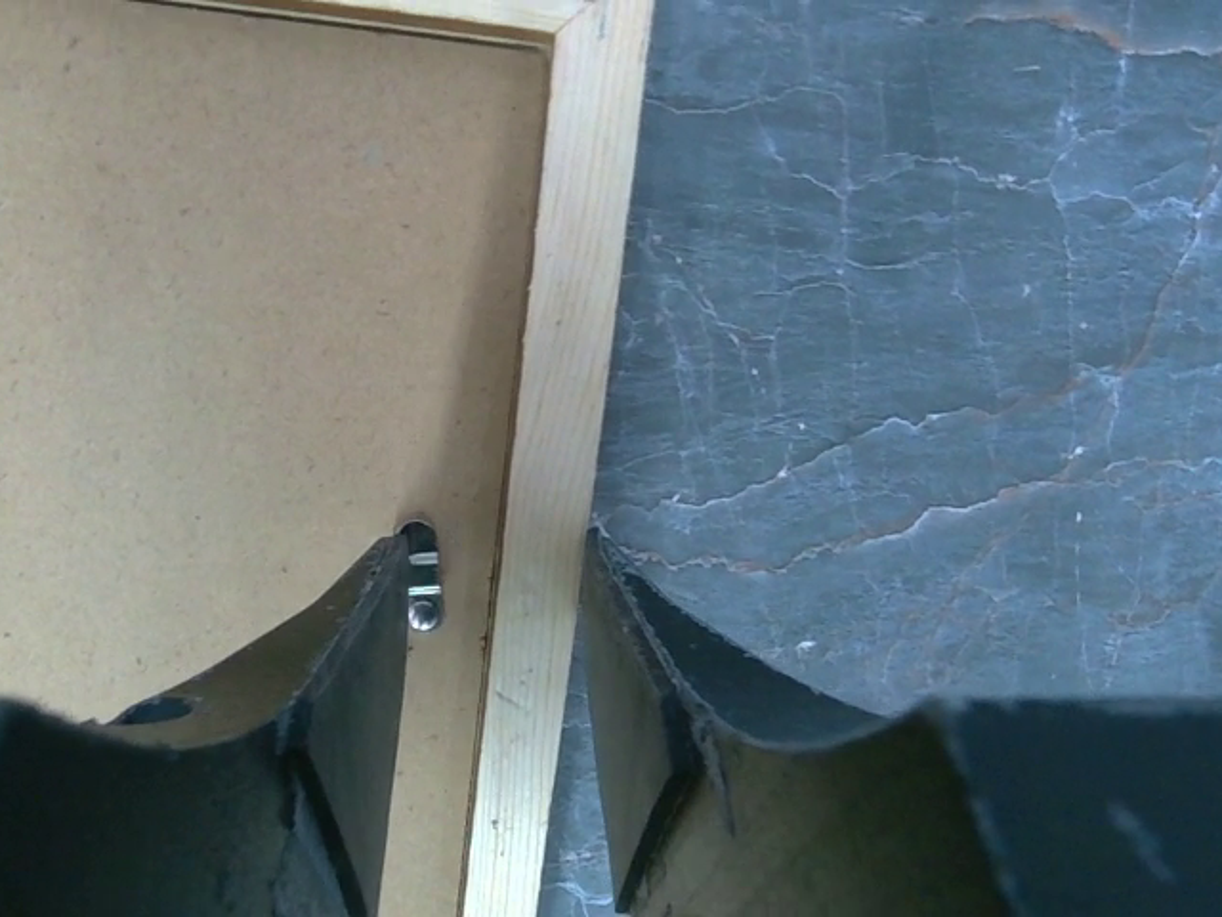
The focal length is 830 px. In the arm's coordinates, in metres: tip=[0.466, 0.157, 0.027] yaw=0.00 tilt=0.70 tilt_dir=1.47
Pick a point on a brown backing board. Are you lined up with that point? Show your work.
Brown backing board: pixel (117, 239)
Spot straight below the gripper: (492, 543)
Offset right in the image ≈ -0.066 m
Offset up in the image ≈ 0.056 m
Image right, in the arm's axes = (cos(yaw), sin(yaw)) = (cos(0.00), sin(0.00)) = (1.000, 0.000)
Image up, in the arm's axes = (-sin(yaw), cos(yaw)) = (0.000, 1.000)
Move = offset right × image right + offset up × image up = -0.066 × (1.000, 0.000) + 0.056 × (0.000, 1.000) = (-0.066, 0.056) m
Goal = tip + move = (0.466, 0.157) + (-0.066, 0.056) = (0.400, 0.213) m
Distance to move = √((-0.066)² + 0.056²) = 0.087 m
Lined up (within 0.02 m)? 0.087 ≥ 0.02, so no
